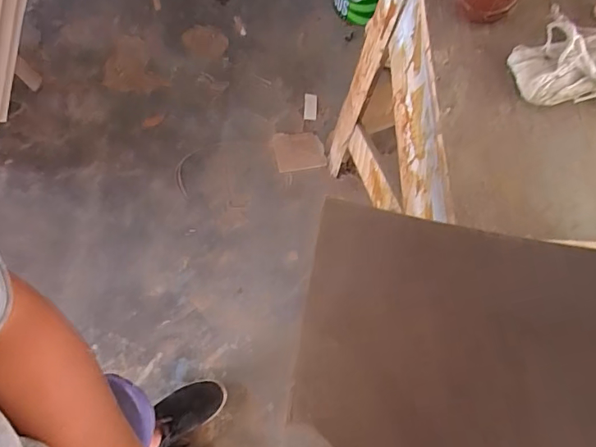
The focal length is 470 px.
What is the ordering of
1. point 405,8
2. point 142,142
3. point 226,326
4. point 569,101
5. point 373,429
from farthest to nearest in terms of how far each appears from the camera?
point 142,142 > point 226,326 > point 405,8 > point 569,101 > point 373,429

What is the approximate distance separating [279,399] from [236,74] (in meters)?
1.04

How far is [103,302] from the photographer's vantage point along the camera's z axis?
4.177ft

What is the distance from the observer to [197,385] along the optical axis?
4.078 ft

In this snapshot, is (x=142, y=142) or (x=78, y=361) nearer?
(x=78, y=361)

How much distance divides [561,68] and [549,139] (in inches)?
3.80

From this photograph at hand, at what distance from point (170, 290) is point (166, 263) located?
8.3 centimetres

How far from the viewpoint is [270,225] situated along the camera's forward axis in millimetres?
1444

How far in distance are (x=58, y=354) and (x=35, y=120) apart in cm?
131.2

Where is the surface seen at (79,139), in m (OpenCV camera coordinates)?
(-0.675, -0.258, 1.426)

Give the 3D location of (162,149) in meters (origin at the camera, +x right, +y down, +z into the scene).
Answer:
(-0.428, -0.234, 1.472)

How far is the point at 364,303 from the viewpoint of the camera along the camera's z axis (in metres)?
0.47

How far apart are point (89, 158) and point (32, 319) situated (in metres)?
1.20

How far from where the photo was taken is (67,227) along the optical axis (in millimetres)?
1326

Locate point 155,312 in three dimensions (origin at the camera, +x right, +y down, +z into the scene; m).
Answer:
(-0.391, 0.244, 1.291)

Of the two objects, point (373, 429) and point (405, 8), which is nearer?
point (373, 429)

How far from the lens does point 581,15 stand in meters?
0.74

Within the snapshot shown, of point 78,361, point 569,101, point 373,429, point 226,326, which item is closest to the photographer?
point 78,361

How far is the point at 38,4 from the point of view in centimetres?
149.3

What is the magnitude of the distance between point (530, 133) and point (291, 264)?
857 mm

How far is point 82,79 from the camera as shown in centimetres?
150.7

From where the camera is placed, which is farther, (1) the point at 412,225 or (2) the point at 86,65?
(2) the point at 86,65

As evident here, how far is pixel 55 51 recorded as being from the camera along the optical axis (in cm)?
148.8
